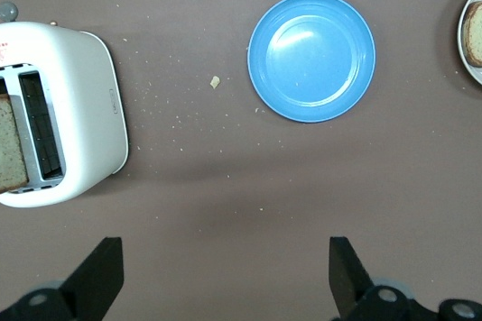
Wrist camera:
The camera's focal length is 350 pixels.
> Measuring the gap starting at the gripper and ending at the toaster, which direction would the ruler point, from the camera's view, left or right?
left
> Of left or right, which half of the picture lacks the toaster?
right
